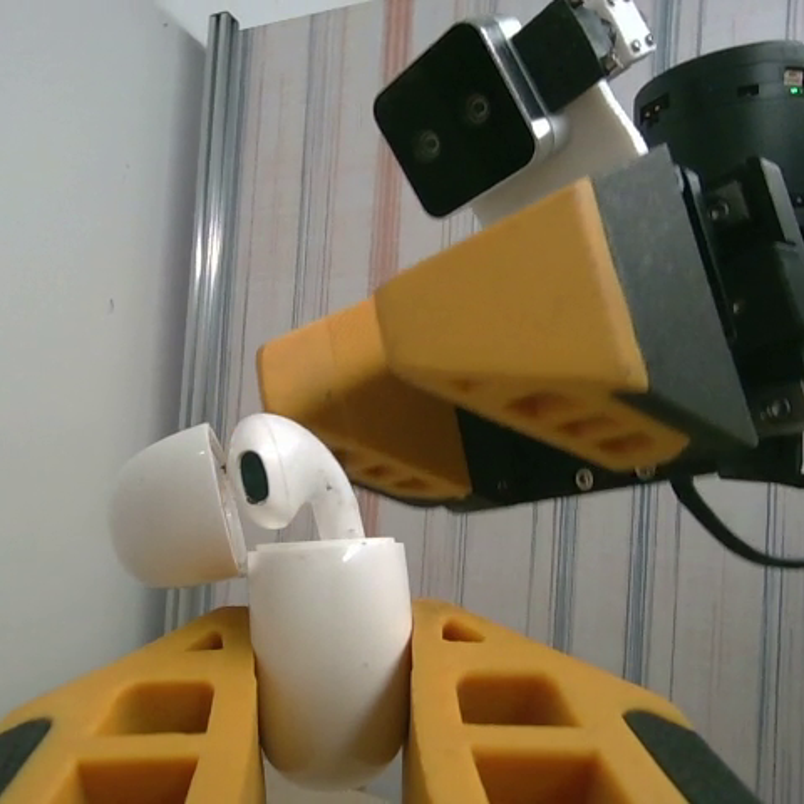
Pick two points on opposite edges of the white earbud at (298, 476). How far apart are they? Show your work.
True size ≈ 1.6 cm
Edges: (230, 476), (345, 476)
Size in the image = 345 - 230 = 115 px
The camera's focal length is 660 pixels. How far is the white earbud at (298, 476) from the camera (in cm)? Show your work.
Distance from the camera = focal length · true size / size in the image = 660 · 1.6 / 115 = 9.2 cm
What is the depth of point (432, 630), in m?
0.082
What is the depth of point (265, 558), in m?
0.078
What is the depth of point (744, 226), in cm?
14.3
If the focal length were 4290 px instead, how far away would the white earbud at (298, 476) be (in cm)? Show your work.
Distance from the camera = focal length · true size / size in the image = 4290 · 1.6 / 115 = 59.7 cm
